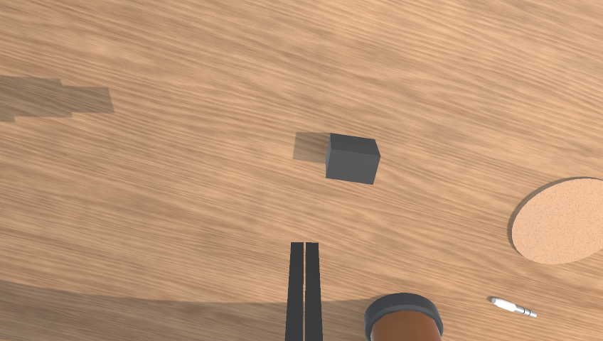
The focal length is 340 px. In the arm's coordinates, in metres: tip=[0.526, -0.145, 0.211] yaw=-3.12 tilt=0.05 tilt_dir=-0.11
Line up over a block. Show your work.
Block: at (352, 158)
Where the gripper would land: (316, 110)
Error right in the image ≈ 0.031 m
Error up in the image ≈ -0.030 m
Image right, in the arm's axes = (cos(yaw), sin(yaw)) = (cos(-3.12), sin(-3.12)) = (-1.000, -0.022)
Image up, in the arm's axes = (-sin(yaw), cos(yaw)) = (0.022, -1.000)
Move = error right × image right + error up × image up = 0.031 × (-1.000, -0.022) + (-0.030) × (0.022, -1.000) = (-0.032, 0.029) m
Target = tip + move = (0.526, -0.145) + (-0.032, 0.029) = (0.494, -0.116) m
Distance to move = √((-0.032)² + 0.029²) = 0.043 m
Lined up before the move (within 0.02 m)? 0.043 ≥ 0.02, so no
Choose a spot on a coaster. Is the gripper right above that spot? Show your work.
Coaster: at (560, 222)
Where the gripper would land: (316, 110)
Error right in the image ≈ 0.241 m
Error up in the image ≈ -0.106 m
Image right, in the arm's axes = (cos(yaw), sin(yaw)) = (cos(-3.12), sin(-3.12)) = (-1.000, -0.022)
Image up, in the arm's axes = (-sin(yaw), cos(yaw)) = (0.022, -1.000)
Move = error right × image right + error up × image up = 0.241 × (-1.000, -0.022) + (-0.106) × (0.022, -1.000) = (-0.243, 0.101) m
Target = tip + move = (0.526, -0.145) + (-0.243, 0.101) = (0.283, -0.044) m
Distance to move = √((-0.243)² + 0.101²) = 0.263 m
Lined up (within 0.02 m)? 0.263 ≥ 0.02, so no
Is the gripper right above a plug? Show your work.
Plug: at (512, 307)
Where the gripper would land: (316, 110)
Error right in the image ≈ 0.226 m
Error up in the image ≈ -0.221 m
Image right, in the arm's axes = (cos(yaw), sin(yaw)) = (cos(-3.12), sin(-3.12)) = (-1.000, -0.022)
Image up, in the arm's axes = (-sin(yaw), cos(yaw)) = (0.022, -1.000)
Move = error right × image right + error up × image up = 0.226 × (-1.000, -0.022) + (-0.221) × (0.022, -1.000) = (-0.231, 0.216) m
Target = tip + move = (0.526, -0.145) + (-0.231, 0.216) = (0.295, 0.071) m
Distance to move = √((-0.231)² + 0.216²) = 0.316 m
Lined up (within 0.02 m)? 0.316 ≥ 0.02, so no
